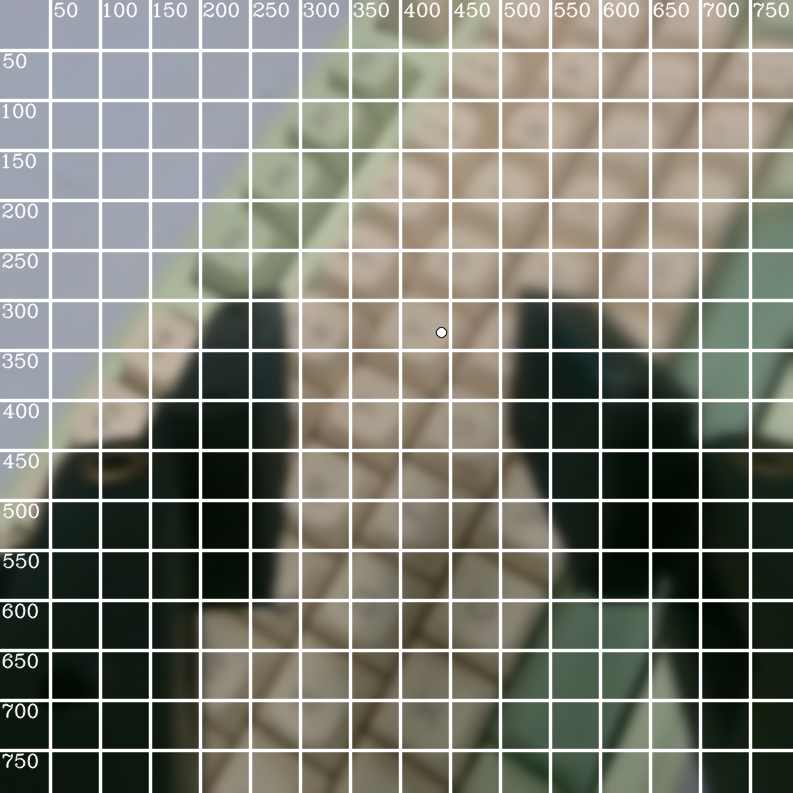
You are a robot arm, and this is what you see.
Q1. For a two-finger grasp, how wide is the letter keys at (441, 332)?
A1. 0.016 metres

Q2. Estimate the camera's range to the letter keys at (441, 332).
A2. 0.147 metres

